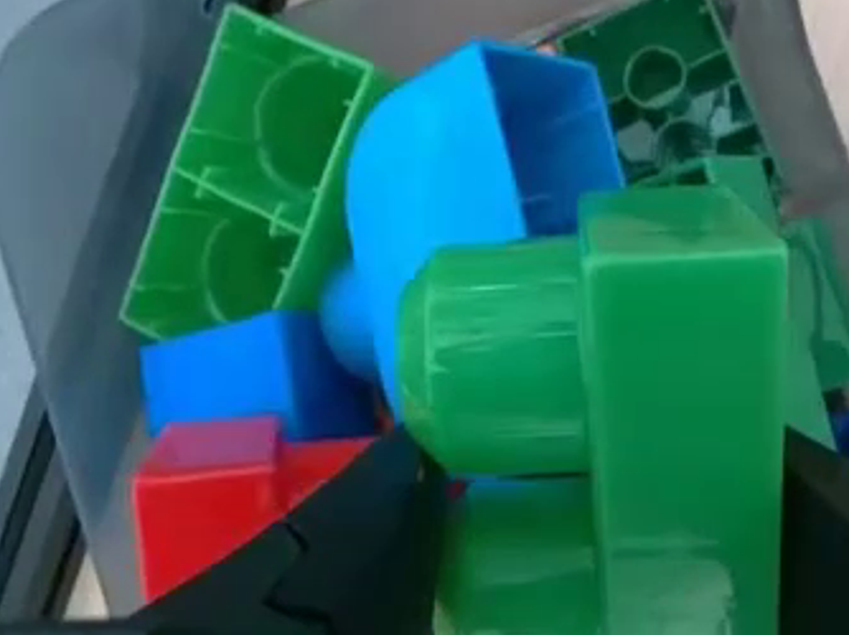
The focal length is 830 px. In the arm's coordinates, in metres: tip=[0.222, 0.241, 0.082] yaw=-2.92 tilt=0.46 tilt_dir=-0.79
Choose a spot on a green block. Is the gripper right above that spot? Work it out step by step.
Green block: pixel (601, 417)
Where the gripper would land: (578, 441)
Gap right in the picture ≈ 0.008 m
Gap up in the picture ≈ 0.006 m
Picture right, in the arm's axes = (cos(yaw), sin(yaw)) = (cos(-2.92), sin(-2.92)) = (-0.976, -0.220)
Picture up, in the arm's axes = (-sin(yaw), cos(yaw)) = (0.220, -0.976)
Move = gap right · picture right + gap up · picture up = 0.008 · (-0.976, -0.220) + 0.006 · (0.220, -0.976) = (-0.006, -0.008) m
Goal = tip + move = (0.222, 0.241) + (-0.006, -0.008) = (0.216, 0.233) m
Length of the move = √((-0.006)² + (-0.008)²) = 0.010 m
Lined up (within 0.02 m)? 0.010 < 0.02, so yes
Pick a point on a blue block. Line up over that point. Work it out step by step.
Blue block: pixel (496, 135)
Where the gripper would land: (578, 441)
Gap right in the picture ≈ -0.012 m
Gap up in the picture ≈ 0.043 m
Picture right, in the arm's axes = (cos(yaw), sin(yaw)) = (cos(-2.92), sin(-2.92)) = (-0.976, -0.220)
Picture up, in the arm's axes = (-sin(yaw), cos(yaw)) = (0.220, -0.976)
Move = gap right · picture right + gap up · picture up = -0.012 · (-0.976, -0.220) + 0.043 · (0.220, -0.976) = (0.021, -0.039) m
Goal = tip + move = (0.222, 0.241) + (0.021, -0.039) = (0.243, 0.202) m
Length of the move = √(0.021² + (-0.039)²) = 0.044 m
Lined up before moving (within 0.02 m)? 0.044 ≥ 0.02, so no
